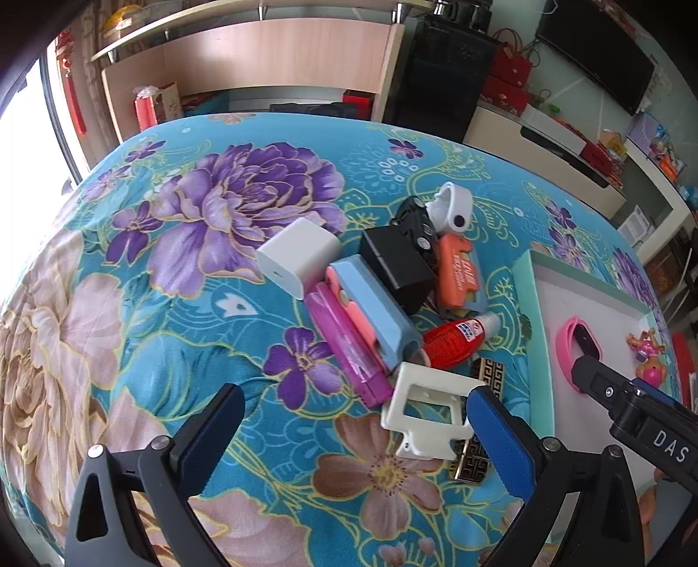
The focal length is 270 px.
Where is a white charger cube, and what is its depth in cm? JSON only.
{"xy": [294, 258], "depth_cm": 15.8}
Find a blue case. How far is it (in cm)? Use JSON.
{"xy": [398, 337], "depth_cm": 12.8}
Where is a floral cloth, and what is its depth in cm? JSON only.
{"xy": [146, 304], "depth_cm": 15.1}
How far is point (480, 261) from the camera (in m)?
0.22
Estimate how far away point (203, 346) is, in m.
0.14
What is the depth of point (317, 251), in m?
0.16
